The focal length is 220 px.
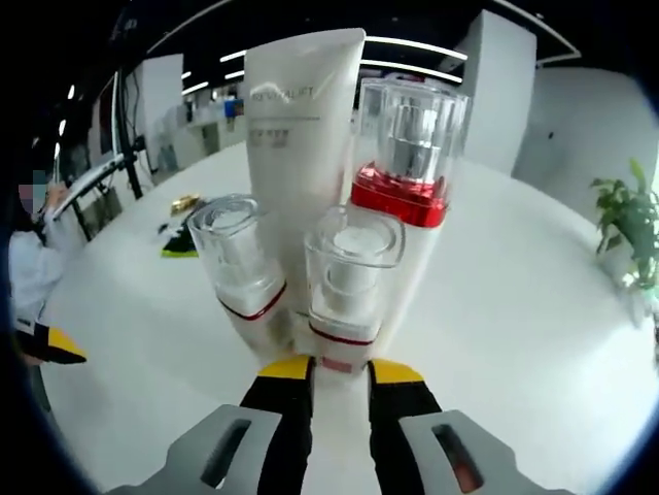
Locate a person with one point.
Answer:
(31, 258)

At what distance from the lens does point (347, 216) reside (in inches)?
3.14

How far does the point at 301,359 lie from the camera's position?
97mm

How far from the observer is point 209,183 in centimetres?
39.4

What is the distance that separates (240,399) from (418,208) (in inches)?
6.27

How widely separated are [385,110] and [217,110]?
128.91 inches

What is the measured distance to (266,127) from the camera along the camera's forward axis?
7.3 centimetres

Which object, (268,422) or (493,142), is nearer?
(268,422)

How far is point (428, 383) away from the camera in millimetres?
136

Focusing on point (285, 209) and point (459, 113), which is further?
point (285, 209)

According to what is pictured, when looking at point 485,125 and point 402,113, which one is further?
point 485,125

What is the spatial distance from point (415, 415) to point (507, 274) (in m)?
0.260

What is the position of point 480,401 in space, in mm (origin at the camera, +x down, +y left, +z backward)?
(112, -108, -118)

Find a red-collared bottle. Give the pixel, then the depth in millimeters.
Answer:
(404,165), 69 millimeters

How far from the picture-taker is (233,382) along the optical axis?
0.127m

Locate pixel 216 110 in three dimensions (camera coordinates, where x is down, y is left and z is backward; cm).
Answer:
(-200.5, 170.7, -208.5)

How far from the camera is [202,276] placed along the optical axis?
7.84 inches

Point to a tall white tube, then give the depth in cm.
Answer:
[304,155], 7.5 cm

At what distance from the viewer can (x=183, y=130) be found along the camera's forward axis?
7.474 ft

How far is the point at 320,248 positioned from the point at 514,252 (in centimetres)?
34.6
